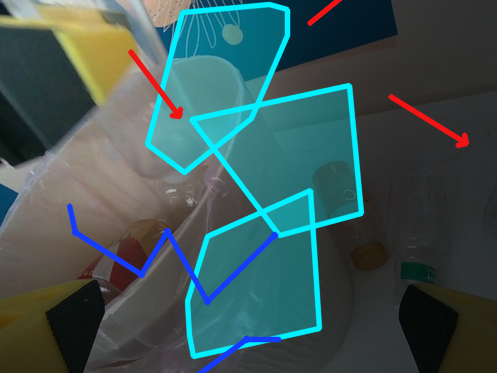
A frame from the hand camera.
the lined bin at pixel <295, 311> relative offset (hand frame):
0.04 m to the right, then 0.13 m down, then 0.11 m forward
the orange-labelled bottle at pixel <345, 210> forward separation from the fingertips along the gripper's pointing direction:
0.26 m
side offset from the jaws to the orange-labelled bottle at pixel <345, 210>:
0.12 m to the right
